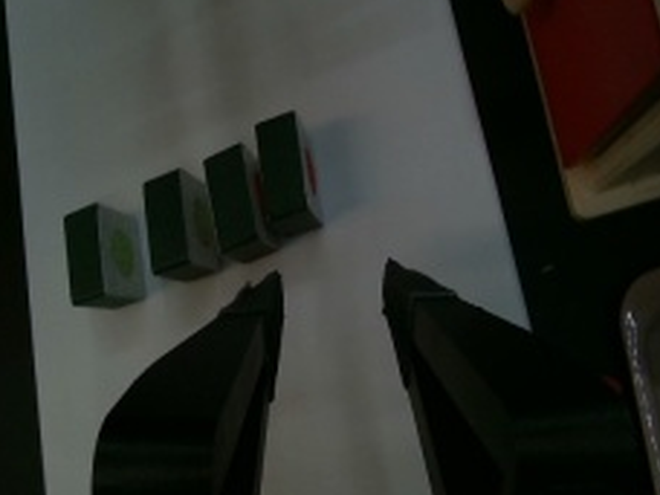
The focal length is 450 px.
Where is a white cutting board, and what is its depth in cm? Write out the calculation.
Position in the image: (157, 44)
Opposite edges: (26, 251), (499, 212)
Apparent span = sqrt((499 - 26)^2 + (251 - 212)^2) = 475 px
Real span: about 27.0 cm
Depth = focal length * real span / apparent span = 450 * 27.0 / 475 = 25.6 cm
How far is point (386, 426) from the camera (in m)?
0.22
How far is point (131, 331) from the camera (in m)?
0.25
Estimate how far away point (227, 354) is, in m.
0.09
